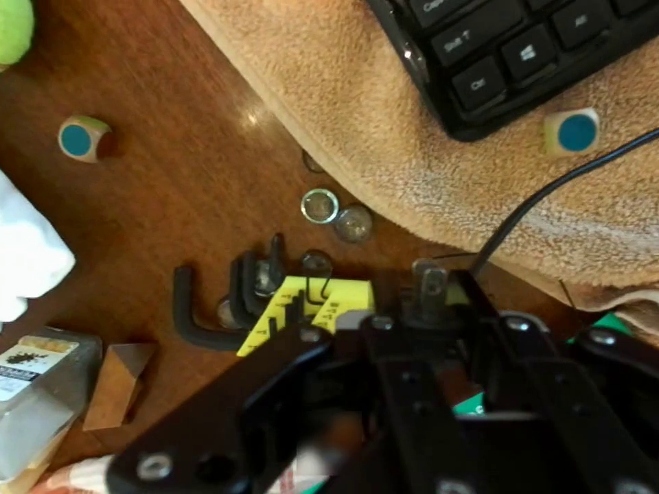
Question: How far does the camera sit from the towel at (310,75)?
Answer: Approximately 24.4 cm.

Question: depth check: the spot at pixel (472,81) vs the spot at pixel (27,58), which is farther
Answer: My answer is the spot at pixel (27,58).

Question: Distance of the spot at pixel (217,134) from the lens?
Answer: It's about 26.6 cm away.

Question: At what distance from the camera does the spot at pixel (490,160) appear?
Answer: Maybe 24.7 cm.

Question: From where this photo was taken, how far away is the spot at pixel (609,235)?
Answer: Somewhere near 24.5 cm.

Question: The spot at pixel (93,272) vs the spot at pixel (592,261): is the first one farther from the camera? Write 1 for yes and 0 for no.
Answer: 1

